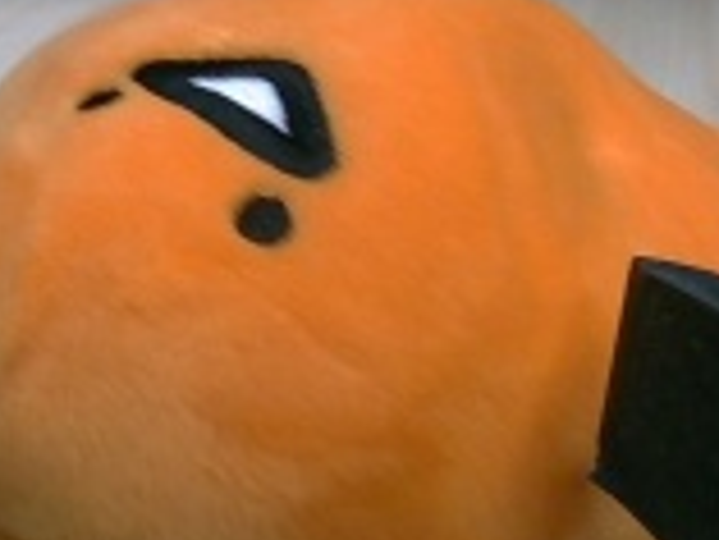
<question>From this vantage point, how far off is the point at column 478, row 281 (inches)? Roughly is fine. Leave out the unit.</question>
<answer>4</answer>
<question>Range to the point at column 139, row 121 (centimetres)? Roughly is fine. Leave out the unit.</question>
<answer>10</answer>
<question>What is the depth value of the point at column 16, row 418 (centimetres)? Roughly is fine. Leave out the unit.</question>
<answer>9</answer>
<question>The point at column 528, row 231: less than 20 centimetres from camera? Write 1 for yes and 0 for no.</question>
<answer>1</answer>
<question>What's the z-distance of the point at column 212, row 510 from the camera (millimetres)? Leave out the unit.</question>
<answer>103</answer>
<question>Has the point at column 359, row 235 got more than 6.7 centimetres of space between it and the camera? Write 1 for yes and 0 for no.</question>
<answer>1</answer>
